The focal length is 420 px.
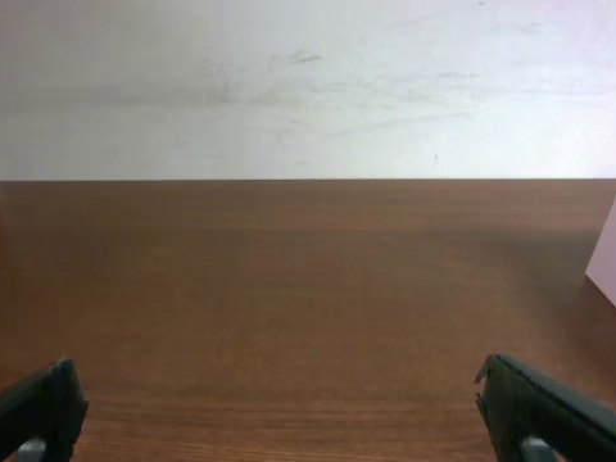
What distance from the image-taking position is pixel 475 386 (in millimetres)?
296

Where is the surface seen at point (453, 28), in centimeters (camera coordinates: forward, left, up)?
(53.2, -18.2, 25.4)

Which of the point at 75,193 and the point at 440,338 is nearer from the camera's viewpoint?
the point at 440,338

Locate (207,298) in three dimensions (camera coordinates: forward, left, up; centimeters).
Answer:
(38.6, 9.5, -6.3)

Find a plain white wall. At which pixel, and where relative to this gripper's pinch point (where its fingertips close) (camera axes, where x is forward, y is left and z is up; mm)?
[298,77], offset (472, 8, 242)

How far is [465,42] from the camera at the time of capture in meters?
0.539

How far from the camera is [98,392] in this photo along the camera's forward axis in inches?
11.57

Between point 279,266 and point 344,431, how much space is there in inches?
7.68

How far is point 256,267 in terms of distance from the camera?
429 millimetres

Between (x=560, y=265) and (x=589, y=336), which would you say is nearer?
(x=589, y=336)

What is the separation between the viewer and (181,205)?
0.559 meters

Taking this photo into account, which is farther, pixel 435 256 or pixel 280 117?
pixel 280 117

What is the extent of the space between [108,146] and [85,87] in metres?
0.089

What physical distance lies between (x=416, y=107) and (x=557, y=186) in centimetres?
21.7

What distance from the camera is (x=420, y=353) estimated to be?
32.3 centimetres

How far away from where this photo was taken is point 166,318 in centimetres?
36.2

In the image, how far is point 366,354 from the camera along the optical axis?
1.059 ft

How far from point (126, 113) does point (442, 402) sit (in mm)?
559
